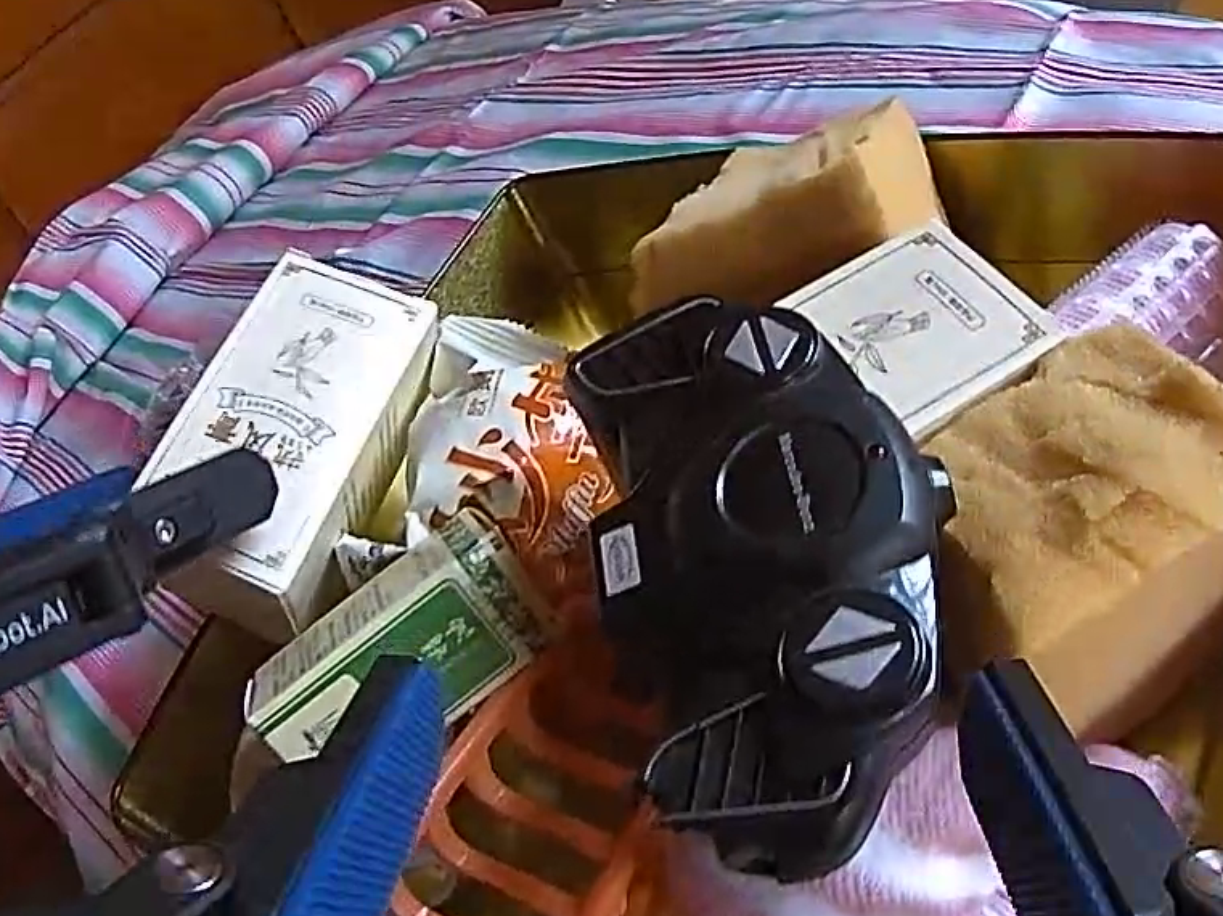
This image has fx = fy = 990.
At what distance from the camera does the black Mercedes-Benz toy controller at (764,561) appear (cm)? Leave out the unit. 14.7
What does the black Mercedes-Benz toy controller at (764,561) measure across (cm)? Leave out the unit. 5.4
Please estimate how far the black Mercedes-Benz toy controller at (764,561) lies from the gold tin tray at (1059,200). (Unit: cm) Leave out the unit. 19.1
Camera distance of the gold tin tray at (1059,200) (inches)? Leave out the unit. 11.2
